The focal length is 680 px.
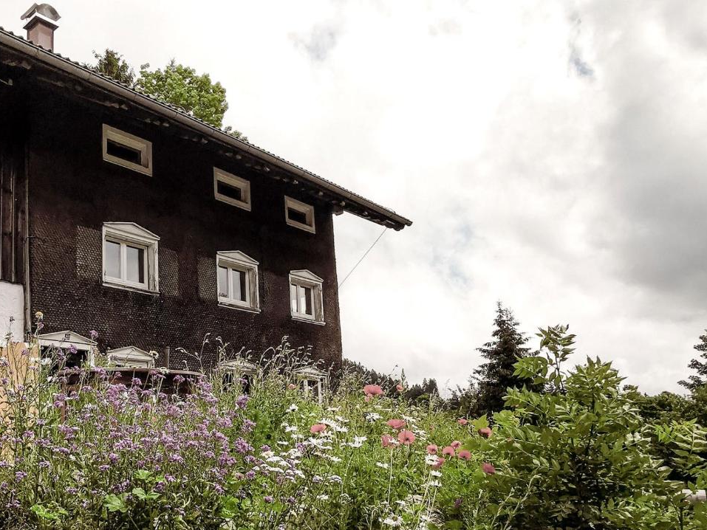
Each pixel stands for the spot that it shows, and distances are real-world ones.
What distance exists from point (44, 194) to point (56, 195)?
0.70 feet

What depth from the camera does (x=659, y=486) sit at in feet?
12.6

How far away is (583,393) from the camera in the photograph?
3.97 metres

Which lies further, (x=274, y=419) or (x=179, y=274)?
(x=179, y=274)

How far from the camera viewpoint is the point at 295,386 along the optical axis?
8.29 metres

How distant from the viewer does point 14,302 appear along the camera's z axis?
10.5 m

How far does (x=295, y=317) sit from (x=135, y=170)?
5.18 m

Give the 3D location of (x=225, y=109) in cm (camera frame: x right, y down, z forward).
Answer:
(-463, -563, 2454)

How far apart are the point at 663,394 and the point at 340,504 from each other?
1435 cm

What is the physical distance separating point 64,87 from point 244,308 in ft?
18.9

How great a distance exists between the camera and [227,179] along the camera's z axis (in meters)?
15.6

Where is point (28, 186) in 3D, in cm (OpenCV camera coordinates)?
(-537, -130, 1115)

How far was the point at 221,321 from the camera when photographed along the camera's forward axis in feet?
46.4

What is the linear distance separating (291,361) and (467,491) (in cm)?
1032

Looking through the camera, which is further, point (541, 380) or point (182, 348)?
point (182, 348)

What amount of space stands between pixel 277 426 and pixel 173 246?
7.32m

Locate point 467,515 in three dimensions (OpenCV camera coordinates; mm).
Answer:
(829, 1828, 4964)

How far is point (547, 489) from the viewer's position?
158 inches

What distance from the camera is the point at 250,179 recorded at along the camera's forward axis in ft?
53.2

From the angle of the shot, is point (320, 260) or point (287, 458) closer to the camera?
point (287, 458)

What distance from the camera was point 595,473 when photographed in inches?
155

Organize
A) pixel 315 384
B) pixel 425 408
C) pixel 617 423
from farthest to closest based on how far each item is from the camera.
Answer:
pixel 315 384 > pixel 425 408 > pixel 617 423

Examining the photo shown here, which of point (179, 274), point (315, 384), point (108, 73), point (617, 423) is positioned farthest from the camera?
point (108, 73)
